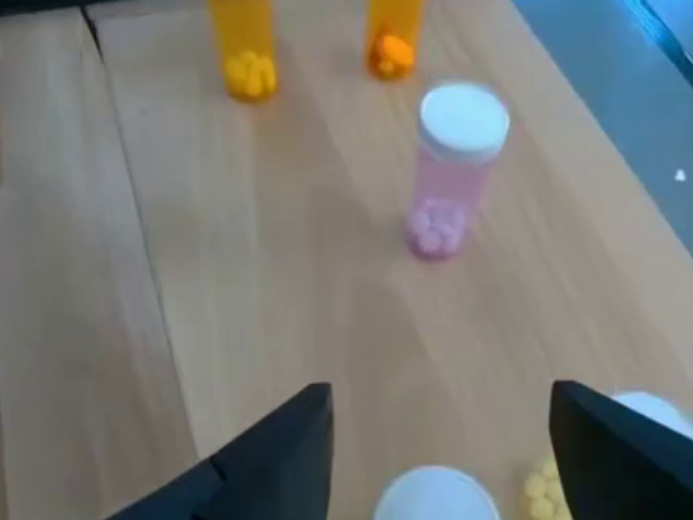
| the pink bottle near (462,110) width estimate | 2.2 centimetres |
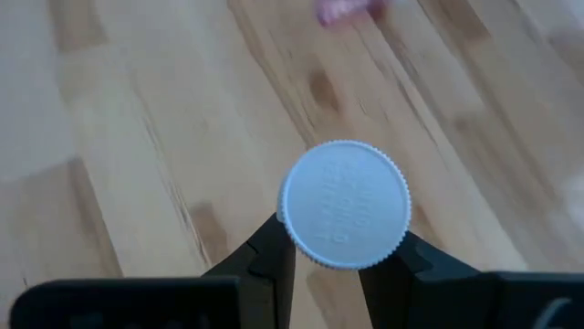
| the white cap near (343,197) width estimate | 2.6 centimetres |
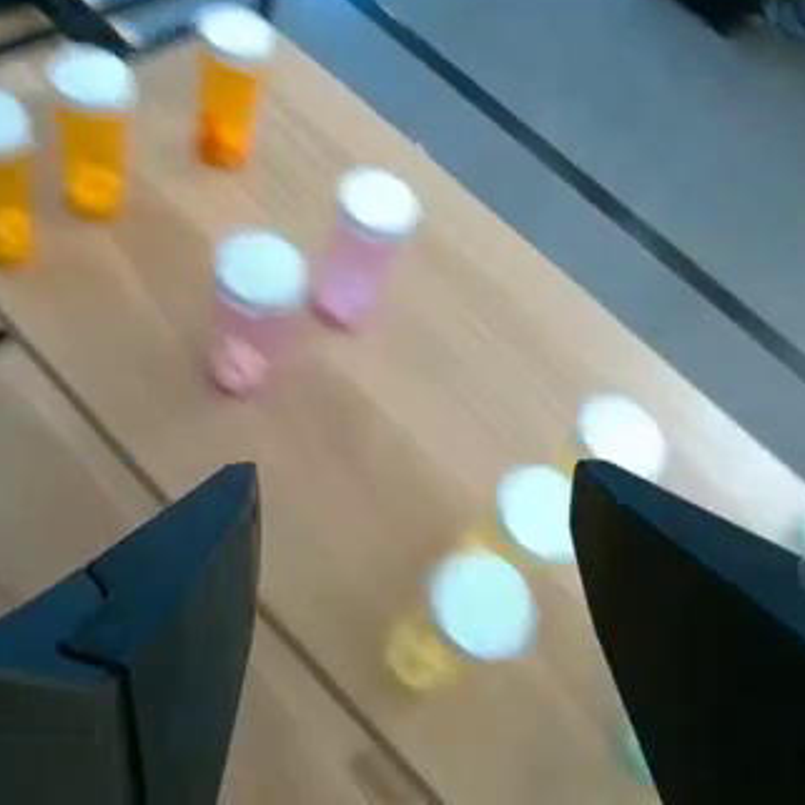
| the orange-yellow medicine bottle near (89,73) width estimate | 2.4 centimetres |
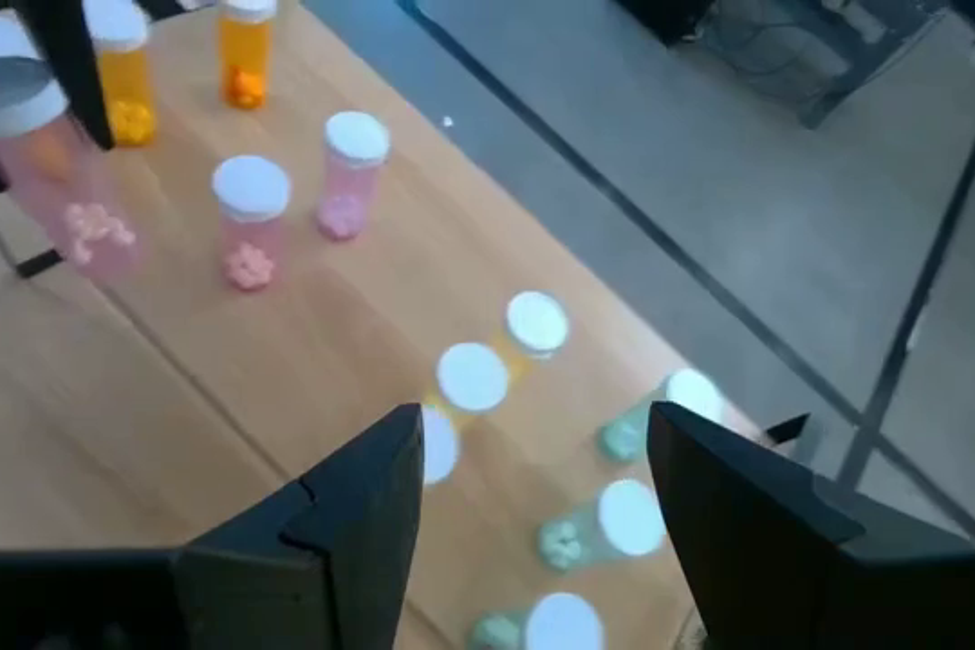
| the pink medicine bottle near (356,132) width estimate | 2.1 centimetres |
